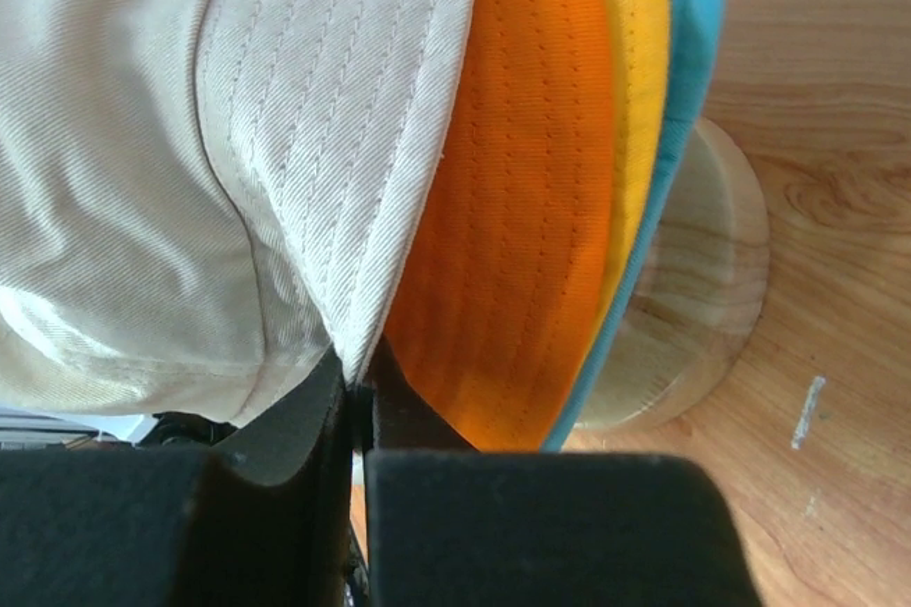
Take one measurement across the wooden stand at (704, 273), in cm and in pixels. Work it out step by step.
Actual size: about 11.3 cm
Endpoints: (642, 430), (749, 164)
Size in the image = sqrt((749 - 642)^2 + (430 - 164)^2) = 287 px
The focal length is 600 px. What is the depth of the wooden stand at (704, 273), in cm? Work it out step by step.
Depth = focal length * actual size / size in the image = 600 * 11.3 / 287 = 23.6 cm
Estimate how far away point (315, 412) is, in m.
0.092
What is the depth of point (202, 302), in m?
0.144
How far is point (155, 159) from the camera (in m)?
0.137
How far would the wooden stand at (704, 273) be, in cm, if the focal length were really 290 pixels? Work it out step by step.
Depth = focal length * actual size / size in the image = 290 * 11.3 / 287 = 11.4 cm
